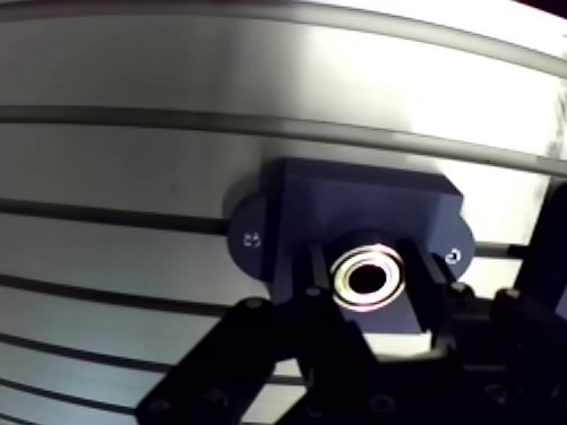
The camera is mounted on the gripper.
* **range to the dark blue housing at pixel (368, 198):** 172 millimeters.
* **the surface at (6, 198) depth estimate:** 201 millimeters.
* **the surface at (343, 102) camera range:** 177 millimeters.
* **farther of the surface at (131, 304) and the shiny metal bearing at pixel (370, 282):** The surface at (131, 304).
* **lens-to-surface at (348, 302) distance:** 181 millimeters.
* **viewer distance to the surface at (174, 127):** 184 millimeters.
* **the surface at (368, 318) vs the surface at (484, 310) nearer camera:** The surface at (484, 310).
